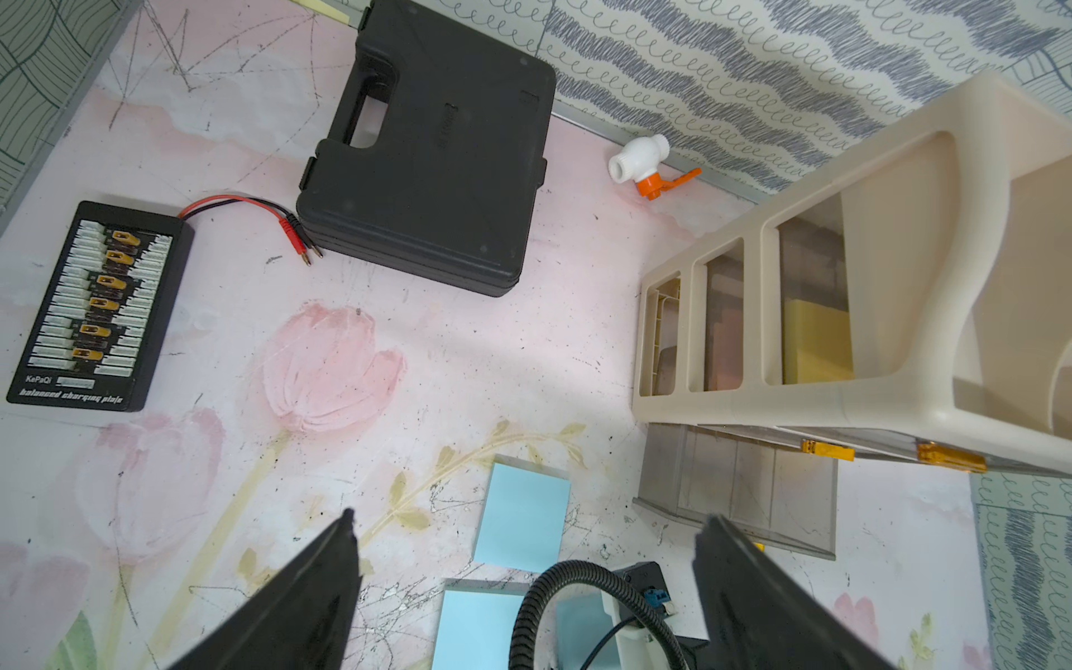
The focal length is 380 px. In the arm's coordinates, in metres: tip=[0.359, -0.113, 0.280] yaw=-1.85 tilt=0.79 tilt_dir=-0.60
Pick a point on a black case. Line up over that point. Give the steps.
Black case: at (419, 203)
Spot straight below the gripper: (439, 467)
Offset right in the picture ≈ -0.035 m
Offset up in the picture ≈ 0.200 m
Picture right, in the arm's axes = (cos(yaw), sin(yaw)) = (cos(-1.85), sin(-1.85)) = (-0.276, -0.961)
Picture up, in the arm's axes = (-sin(yaw), cos(yaw)) = (0.961, -0.276)
Move = offset right * picture right + offset up * picture up = -0.035 * (-0.276, -0.961) + 0.200 * (0.961, -0.276) = (0.202, -0.022) m
New position = tip + move = (0.359, -0.113) + (0.202, -0.022) = (0.561, -0.135) m
Length of the move = sqrt(0.202^2 + (-0.022)^2) = 0.203 m
Lined up to begin with (within 0.02 m)? 0.203 >= 0.02, so no
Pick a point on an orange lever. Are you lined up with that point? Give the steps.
Orange lever: at (649, 187)
Spot straight below the gripper: (439, 467)
Offset right in the picture ≈ 0.225 m
Offset up in the picture ≈ 0.296 m
Picture right, in the arm's axes = (cos(yaw), sin(yaw)) = (cos(-1.85), sin(-1.85)) = (-0.276, -0.961)
Picture up, in the arm's axes = (-sin(yaw), cos(yaw)) = (0.961, -0.276)
Move = offset right * picture right + offset up * picture up = 0.225 * (-0.276, -0.961) + 0.296 * (0.961, -0.276) = (0.222, -0.298) m
New position = tip + move = (0.359, -0.113) + (0.222, -0.298) = (0.581, -0.411) m
Length of the move = sqrt(0.222^2 + (-0.298)^2) = 0.372 m
Lined up (within 0.02 m)? 0.372 >= 0.02, so no
